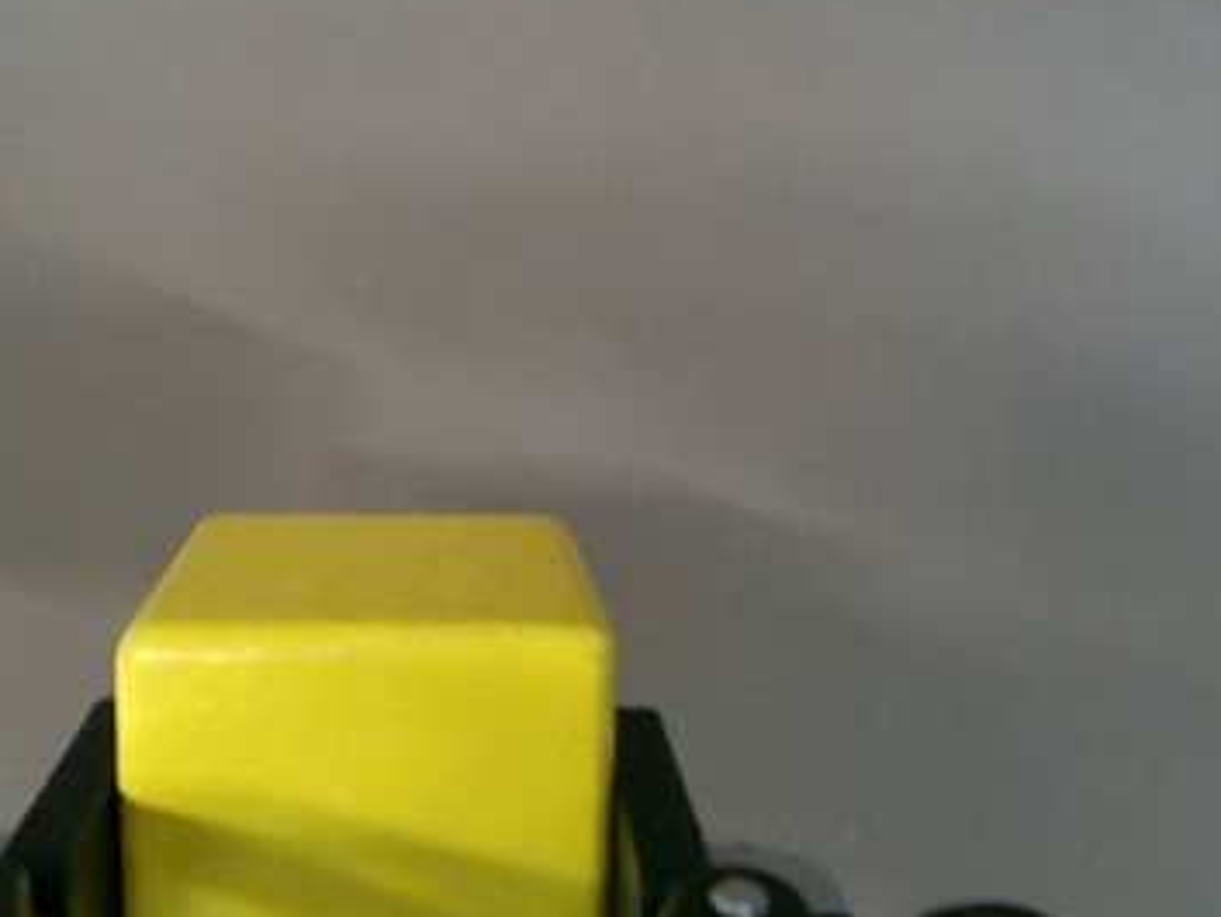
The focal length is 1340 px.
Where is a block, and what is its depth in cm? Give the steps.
Location: (361, 787)
Edges: (126, 807), (607, 807)
Size in pixels = 607 − 126 = 481 px
Actual size ≈ 4.9 cm
Depth = focal length × actual size ÷ size in pixels = 1340 × 4.9 ÷ 481 = 13.7 cm
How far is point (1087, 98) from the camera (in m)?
0.219
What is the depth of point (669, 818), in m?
0.130
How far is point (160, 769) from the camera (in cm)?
13.3
